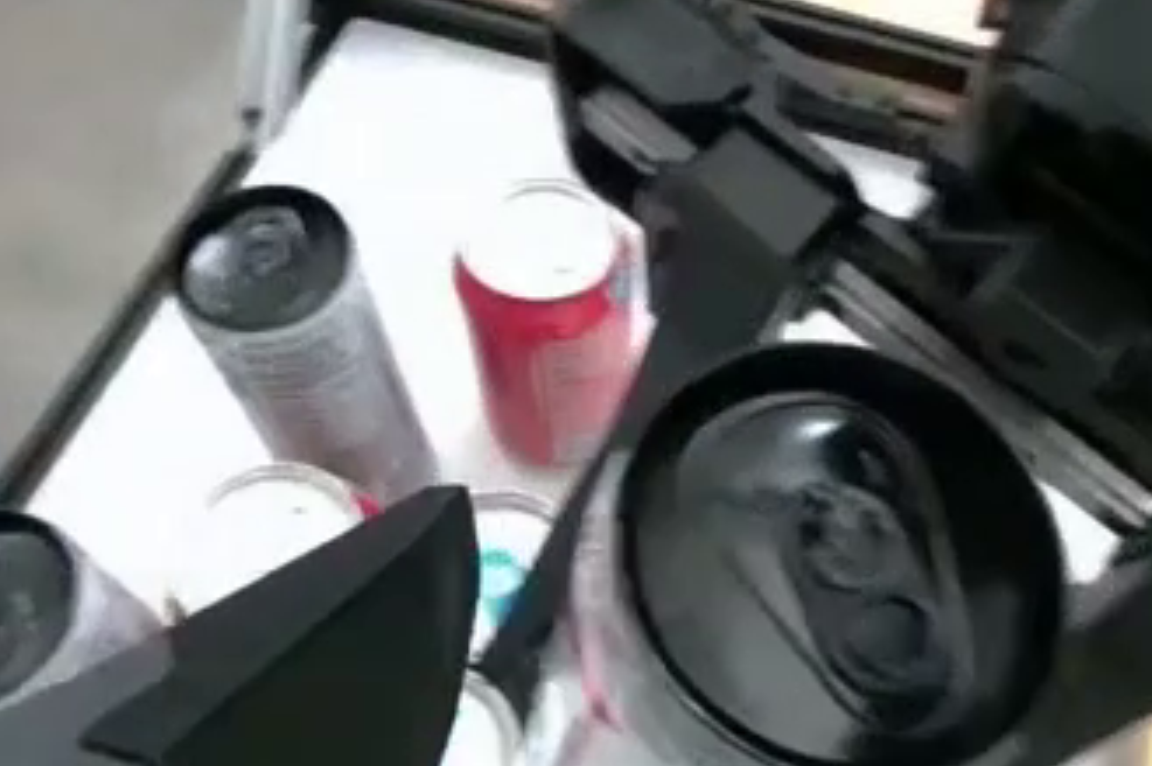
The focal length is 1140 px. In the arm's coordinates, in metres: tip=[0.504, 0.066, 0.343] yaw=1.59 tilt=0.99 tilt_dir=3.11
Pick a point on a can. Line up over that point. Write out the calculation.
Can: pixel (817, 589)
Spot straight below the gripper: (825, 614)
Gap right in the picture ≈ 0.000 m
Gap up in the picture ≈ 0.003 m
Picture right, in the arm's axes = (cos(yaw), sin(yaw)) = (cos(1.59), sin(1.59)) = (-0.019, 1.000)
Picture up, in the arm's axes = (-sin(yaw), cos(yaw)) = (-1.000, -0.019)
Move = gap right × picture right + gap up × picture up = 0.000 × (-0.019, 1.000) + 0.003 × (-1.000, -0.019) = (-0.003, 0.000) m
Goal = tip + move = (0.504, 0.066) + (-0.003, 0.000) = (0.501, 0.066) m
Distance to move = √((-0.003)² + 0.000²) = 0.003 m
Already lined up (within 0.02 m)? 0.003 < 0.02, so yes
